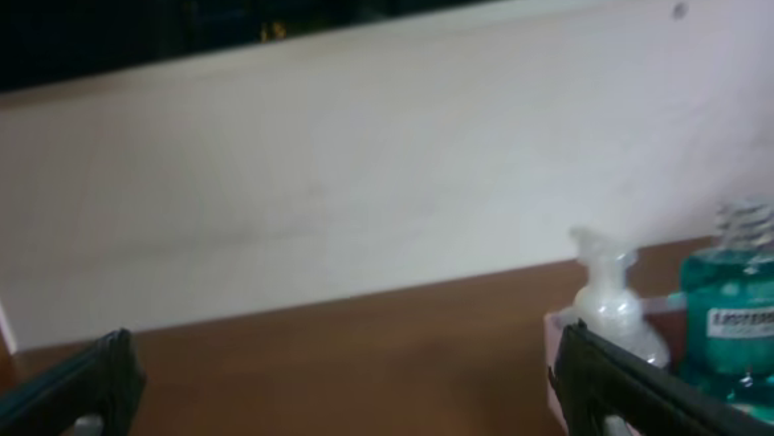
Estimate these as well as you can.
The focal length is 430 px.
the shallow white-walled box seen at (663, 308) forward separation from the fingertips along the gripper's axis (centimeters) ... 21
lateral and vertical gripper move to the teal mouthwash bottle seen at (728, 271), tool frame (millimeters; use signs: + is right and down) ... (278, 114)
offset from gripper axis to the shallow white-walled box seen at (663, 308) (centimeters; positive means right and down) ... (26, 17)
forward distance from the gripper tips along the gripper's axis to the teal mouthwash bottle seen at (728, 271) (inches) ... 7
